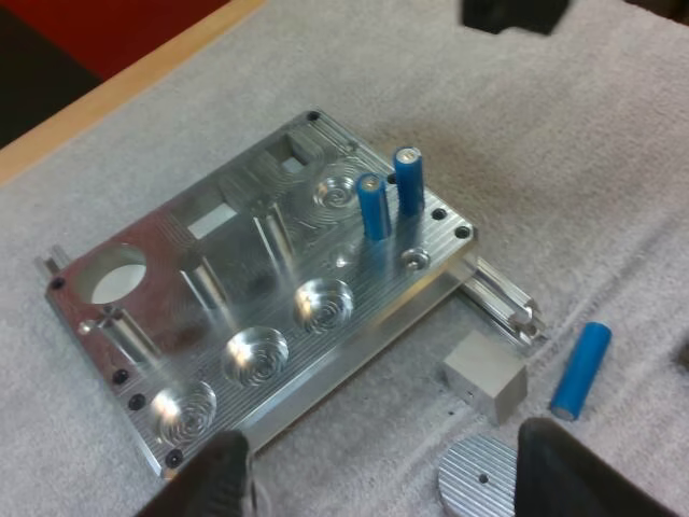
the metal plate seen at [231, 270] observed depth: 44 cm
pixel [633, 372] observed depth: 42 cm
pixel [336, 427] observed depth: 42 cm
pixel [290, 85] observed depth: 63 cm
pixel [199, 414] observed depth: 38 cm
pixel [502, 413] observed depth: 40 cm
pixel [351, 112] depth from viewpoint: 59 cm
